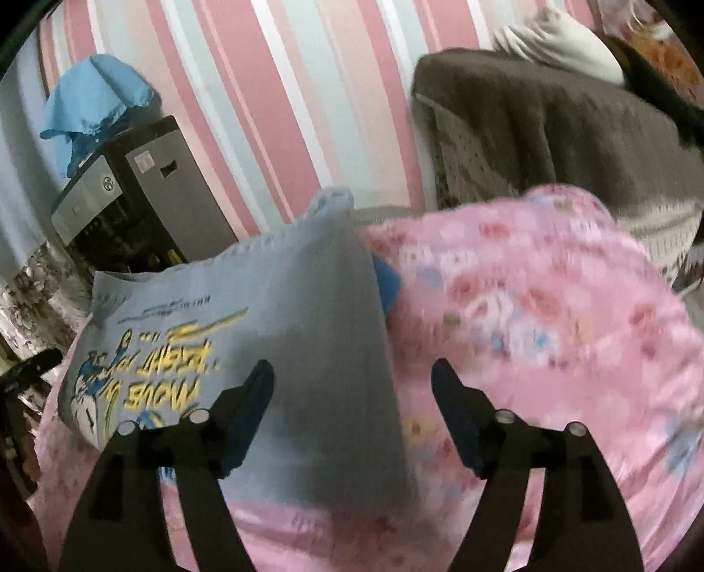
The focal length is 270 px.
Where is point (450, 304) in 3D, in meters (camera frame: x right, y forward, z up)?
(0.076, 0.200, -0.014)

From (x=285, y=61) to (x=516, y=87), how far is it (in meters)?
0.554

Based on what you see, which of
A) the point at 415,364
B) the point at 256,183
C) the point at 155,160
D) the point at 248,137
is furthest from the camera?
the point at 256,183

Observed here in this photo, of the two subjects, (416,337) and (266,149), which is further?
(266,149)

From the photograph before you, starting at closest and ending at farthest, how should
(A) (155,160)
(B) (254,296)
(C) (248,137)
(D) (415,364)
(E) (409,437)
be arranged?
(E) (409,437) → (D) (415,364) → (B) (254,296) → (A) (155,160) → (C) (248,137)

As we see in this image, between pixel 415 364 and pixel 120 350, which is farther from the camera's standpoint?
pixel 120 350

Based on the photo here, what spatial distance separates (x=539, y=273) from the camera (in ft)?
0.616

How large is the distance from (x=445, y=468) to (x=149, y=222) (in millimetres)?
657

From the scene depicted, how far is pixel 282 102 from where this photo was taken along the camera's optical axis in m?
0.571

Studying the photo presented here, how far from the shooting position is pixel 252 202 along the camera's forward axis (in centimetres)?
77.2

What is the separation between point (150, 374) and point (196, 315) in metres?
0.067

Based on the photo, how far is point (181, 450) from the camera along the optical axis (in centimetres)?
5.3

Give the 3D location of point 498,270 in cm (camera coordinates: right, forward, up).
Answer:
(12.3, 20.5, 1.3)

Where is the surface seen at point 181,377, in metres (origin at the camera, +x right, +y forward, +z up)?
(-0.122, 0.161, -0.066)

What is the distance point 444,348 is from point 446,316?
0.092 ft

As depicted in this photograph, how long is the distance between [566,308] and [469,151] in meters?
0.384

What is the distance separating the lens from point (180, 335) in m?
0.194

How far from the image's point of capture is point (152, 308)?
0.764ft

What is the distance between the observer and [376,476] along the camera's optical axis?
0.355 ft

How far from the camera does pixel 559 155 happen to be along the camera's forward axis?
0.232m

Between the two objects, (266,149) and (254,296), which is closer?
(254,296)

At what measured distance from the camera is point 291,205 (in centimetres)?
78.9

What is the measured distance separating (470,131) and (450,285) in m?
0.313
